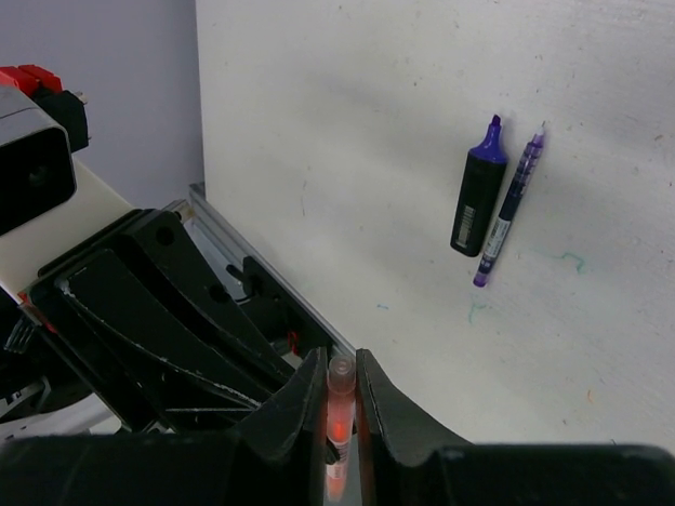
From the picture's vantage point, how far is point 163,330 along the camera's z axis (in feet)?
0.548

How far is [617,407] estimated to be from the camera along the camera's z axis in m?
0.260

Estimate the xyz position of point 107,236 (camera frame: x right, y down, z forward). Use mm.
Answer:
(-92, -7, 170)

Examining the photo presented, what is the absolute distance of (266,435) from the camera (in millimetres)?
77

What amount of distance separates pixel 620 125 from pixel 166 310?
0.779 feet

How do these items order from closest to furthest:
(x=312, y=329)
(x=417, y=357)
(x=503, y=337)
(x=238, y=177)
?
(x=503, y=337) → (x=417, y=357) → (x=312, y=329) → (x=238, y=177)

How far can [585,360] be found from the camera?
0.880 ft

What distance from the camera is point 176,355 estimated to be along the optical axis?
16.5 cm

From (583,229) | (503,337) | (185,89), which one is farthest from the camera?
(185,89)

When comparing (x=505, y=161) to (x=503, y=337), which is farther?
(x=503, y=337)

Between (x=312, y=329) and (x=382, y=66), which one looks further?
(x=312, y=329)

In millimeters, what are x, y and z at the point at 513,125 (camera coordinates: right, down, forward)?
(109, -79, 261)

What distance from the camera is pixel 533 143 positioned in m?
0.250

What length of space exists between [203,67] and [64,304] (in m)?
0.484

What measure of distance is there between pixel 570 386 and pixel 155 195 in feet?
2.125

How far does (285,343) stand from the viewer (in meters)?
0.560

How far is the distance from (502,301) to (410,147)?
13.5cm

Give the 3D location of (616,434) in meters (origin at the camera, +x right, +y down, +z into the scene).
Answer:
(0.180, 0.117, 0.266)

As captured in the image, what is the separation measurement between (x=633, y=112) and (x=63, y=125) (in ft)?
0.844

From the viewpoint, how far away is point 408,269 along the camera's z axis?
0.373m

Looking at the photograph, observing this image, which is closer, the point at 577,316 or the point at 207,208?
the point at 577,316

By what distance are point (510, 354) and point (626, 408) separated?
80mm

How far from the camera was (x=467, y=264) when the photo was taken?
0.320 m
